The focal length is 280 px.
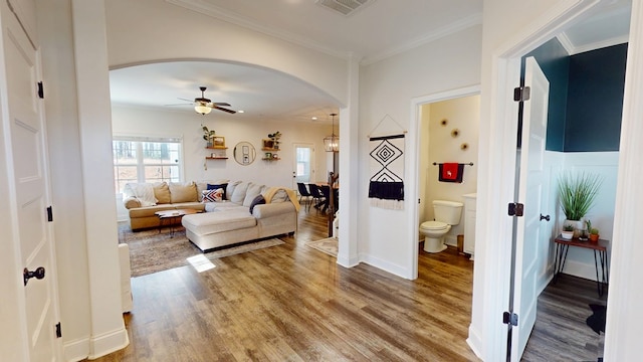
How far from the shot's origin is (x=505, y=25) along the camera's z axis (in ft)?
5.61

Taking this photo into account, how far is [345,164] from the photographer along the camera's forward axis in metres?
3.67

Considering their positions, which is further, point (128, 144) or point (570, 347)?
point (128, 144)

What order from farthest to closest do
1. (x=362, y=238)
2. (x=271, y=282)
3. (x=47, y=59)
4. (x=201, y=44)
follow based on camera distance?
1. (x=362, y=238)
2. (x=271, y=282)
3. (x=201, y=44)
4. (x=47, y=59)

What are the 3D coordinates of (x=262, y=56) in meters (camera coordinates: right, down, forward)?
(-0.59, -1.25, 2.86)

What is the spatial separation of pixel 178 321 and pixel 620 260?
9.26 ft

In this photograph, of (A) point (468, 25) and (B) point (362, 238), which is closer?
(A) point (468, 25)

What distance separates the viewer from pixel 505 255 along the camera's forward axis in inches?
71.3

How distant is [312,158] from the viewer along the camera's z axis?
959cm

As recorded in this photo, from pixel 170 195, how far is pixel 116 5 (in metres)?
4.90

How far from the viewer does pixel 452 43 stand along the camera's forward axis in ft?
9.27

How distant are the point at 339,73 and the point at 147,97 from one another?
13.8 ft

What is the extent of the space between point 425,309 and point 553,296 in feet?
4.50

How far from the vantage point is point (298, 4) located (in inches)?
95.6

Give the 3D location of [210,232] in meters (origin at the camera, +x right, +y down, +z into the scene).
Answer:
(-1.67, 0.78, 4.26)

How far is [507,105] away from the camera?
1770 mm

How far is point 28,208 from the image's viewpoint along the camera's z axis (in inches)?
51.5

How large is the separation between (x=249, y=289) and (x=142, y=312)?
0.98 m

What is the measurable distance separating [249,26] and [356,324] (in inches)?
114

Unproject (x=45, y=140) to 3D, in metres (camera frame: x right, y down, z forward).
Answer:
(-1.72, -0.25, 1.77)

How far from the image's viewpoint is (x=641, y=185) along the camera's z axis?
30.5 inches

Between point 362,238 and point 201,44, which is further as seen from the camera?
point 362,238

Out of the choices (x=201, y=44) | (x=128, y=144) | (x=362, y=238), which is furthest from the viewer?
(x=128, y=144)
